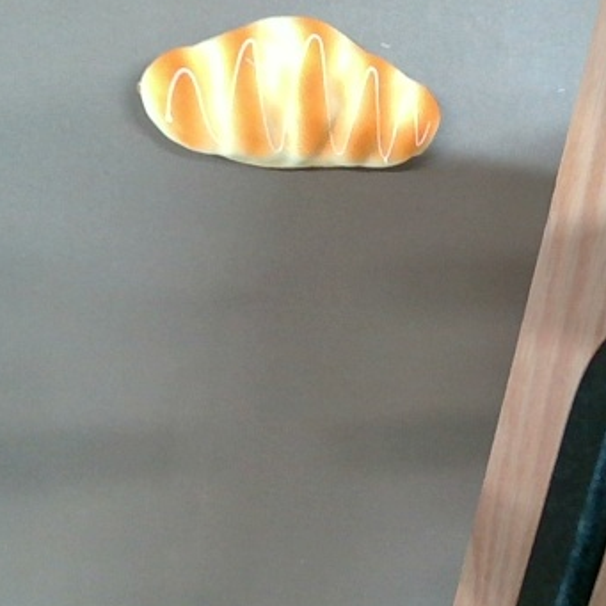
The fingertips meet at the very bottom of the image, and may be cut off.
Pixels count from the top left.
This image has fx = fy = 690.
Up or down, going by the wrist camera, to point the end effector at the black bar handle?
In the camera picture, the vertical way to aim at the black bar handle is up.
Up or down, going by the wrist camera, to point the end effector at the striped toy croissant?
In the camera picture, the vertical way to aim at the striped toy croissant is up.
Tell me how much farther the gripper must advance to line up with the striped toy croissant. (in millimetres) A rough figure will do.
Looking down the gripper's axis, the fingertips are behind the striped toy croissant by 157 mm.
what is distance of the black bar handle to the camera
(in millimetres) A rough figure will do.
The depth of the black bar handle is 111 mm.
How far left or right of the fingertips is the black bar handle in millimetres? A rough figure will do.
Centering the tool tip on the black bar handle calls for a sideways translation of 43 mm to the right.
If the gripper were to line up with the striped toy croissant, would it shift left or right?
The side of the gripper that the striped toy croissant is on is the left.
